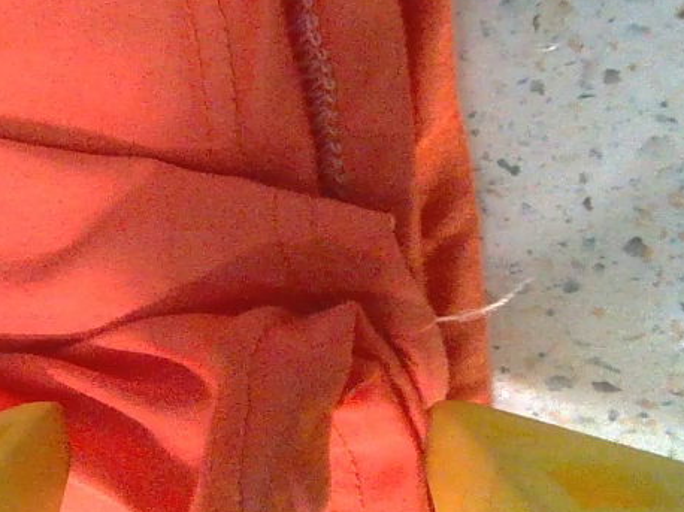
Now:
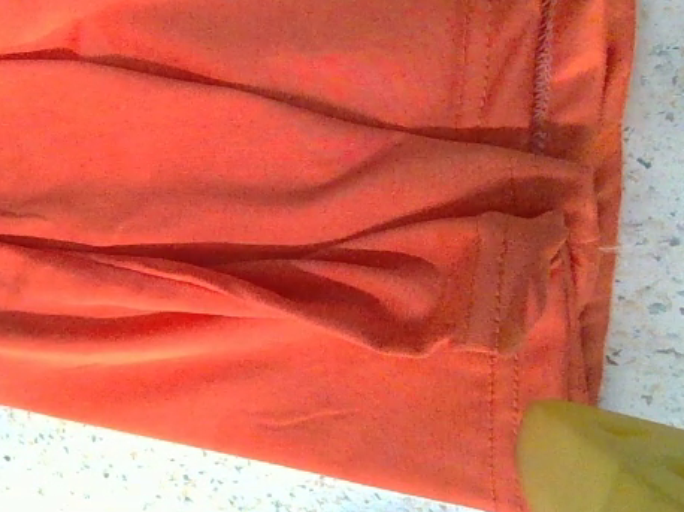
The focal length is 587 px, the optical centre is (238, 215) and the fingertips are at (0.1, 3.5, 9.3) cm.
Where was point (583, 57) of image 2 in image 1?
[362, 13]
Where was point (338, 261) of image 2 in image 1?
[88, 367]
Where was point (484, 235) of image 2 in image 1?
[239, 358]
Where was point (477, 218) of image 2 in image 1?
[233, 321]
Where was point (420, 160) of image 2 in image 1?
[166, 210]
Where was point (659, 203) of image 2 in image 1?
[540, 229]
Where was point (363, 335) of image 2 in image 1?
[121, 488]
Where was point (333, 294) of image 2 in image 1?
[86, 417]
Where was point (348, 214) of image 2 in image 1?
[95, 293]
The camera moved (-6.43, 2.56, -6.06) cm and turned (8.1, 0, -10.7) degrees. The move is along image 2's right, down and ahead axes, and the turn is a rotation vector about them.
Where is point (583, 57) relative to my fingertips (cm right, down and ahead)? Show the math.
Same point in image 1: (362, 13)
Lens distortion: small
Corrected for the turn = (362, 13) rotated by (-8.1, 0, 10.7) degrees = (384, 127)
Disparity in x = 384 - 583 = -199 px
Pixels from centre = 384 - 238 = 146 px
Depth = (focal length * move right - pixels from centre * move ahead) / disparity = (587 * (-6.43) - 146 * (-6.06)) / (-199) = (-3774.41 - (-884.76)) / (-199) = -2889.65 / (-199) = 14.5 cm
Right of the camera = (x - centre x) * depth / focal length = (583 - 238) * 14.5 / 587 = 8.5 cm
Down from the camera = (y - centre y) * depth / focal length = (57 - 215) * 14.5 / 587 = -3.9 cm
Offset = (right, down, depth) - fingertips = (8.5, -3.9, 14.5) - (0.1, 3.5, 9.3) = (8.4, -7.4, 5.2) cm
Between the fingers? no
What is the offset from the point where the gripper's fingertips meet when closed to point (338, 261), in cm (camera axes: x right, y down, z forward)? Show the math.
Same point in image 1: (88, 367)
Lens distortion: small
Corrected for the turn = (88, 367) rotated by (-8.1, 0, 10.7) degrees = (47, 426)
Disparity in x = 47 - 338 = -291 px
Pixels from centre = 47 - 238 = -191 px
Depth = (focal length * move right - pixels from centre * move ahead) / disparity = (587 * (-6.43) - (-191) * (-6.06)) / (-291) = (-3774.41 - 1157.46) / (-291) = -4931.87 / (-291) = 16.9 cm
Right of the camera = (x - centre x) * depth / focal length = (338 - 238) * 16.9 / 587 = 2.9 cm
Down from the camera = (y - centre y) * depth / focal length = (261 - 215) * 16.9 / 587 = 1.3 cm
Offset = (right, down, depth) - fingertips = (2.9, 1.3, 16.9) - (0.1, 3.5, 9.3) = (2.8, -2.2, 7.6) cm
Between the fingers? no
